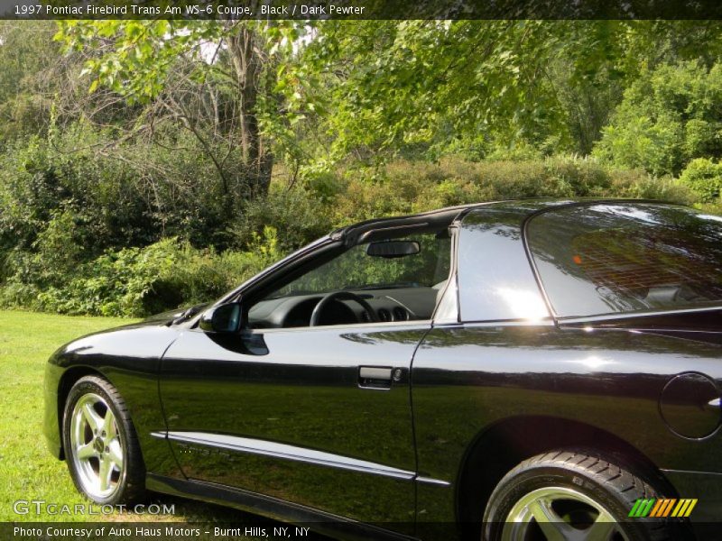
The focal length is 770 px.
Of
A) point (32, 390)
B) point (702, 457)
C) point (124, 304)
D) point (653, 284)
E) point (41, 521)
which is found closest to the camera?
point (702, 457)

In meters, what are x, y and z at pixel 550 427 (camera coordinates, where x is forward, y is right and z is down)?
(2.39, 0.59, 0.49)

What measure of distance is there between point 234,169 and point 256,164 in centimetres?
55

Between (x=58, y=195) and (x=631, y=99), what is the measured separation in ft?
88.9

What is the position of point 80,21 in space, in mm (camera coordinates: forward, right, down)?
(9117, -3323, -2959)

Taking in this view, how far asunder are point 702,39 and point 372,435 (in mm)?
10156

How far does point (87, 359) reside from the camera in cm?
403

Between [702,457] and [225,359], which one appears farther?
[225,359]

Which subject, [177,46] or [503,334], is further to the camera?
[177,46]

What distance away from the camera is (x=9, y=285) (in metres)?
16.7

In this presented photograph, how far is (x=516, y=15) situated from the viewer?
9.55m

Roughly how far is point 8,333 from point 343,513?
32.8 feet

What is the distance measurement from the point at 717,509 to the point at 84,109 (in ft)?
56.9

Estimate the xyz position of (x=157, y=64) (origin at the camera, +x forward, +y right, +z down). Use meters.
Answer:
(9.84, -2.61, -2.64)

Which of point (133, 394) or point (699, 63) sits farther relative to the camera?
point (699, 63)

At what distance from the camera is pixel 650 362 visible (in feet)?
6.92

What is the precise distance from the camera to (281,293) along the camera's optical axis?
13.0ft

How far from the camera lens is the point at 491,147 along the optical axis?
26859 millimetres

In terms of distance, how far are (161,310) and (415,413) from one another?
1286cm

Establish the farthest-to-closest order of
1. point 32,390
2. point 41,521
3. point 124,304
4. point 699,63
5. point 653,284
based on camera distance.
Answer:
point 699,63, point 124,304, point 32,390, point 41,521, point 653,284

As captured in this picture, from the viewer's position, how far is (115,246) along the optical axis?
16.9 metres

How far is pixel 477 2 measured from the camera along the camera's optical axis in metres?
9.73

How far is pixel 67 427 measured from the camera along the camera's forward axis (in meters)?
4.18
